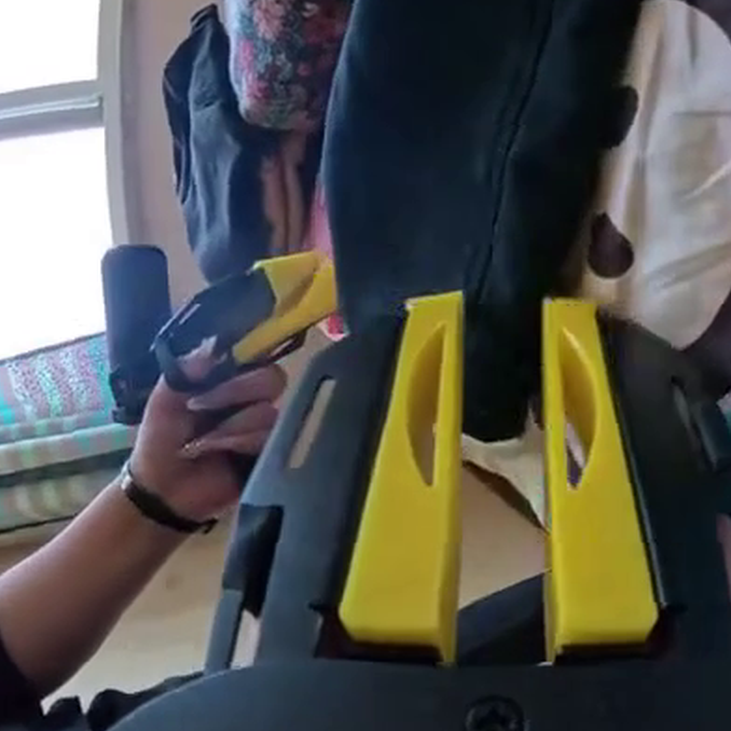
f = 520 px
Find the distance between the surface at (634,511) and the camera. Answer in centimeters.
The surface at (634,511) sits about 6.8 cm away.
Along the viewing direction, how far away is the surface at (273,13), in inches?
It's 11.4 in away.
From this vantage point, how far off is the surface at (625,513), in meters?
About 0.068 m from the camera.
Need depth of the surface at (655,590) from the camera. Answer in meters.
The depth is 0.059 m.
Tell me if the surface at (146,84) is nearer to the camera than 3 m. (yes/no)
Yes.
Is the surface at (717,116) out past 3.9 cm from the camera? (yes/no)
Yes.
